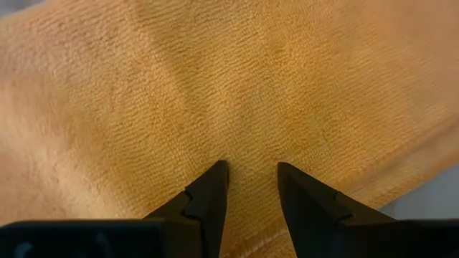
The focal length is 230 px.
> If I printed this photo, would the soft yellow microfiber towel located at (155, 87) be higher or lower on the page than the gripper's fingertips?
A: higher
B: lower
A
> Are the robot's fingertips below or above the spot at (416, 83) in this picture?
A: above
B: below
B
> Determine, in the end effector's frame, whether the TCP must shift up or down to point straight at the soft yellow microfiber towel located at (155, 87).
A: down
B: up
B
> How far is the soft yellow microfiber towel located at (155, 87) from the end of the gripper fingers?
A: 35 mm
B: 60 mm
B
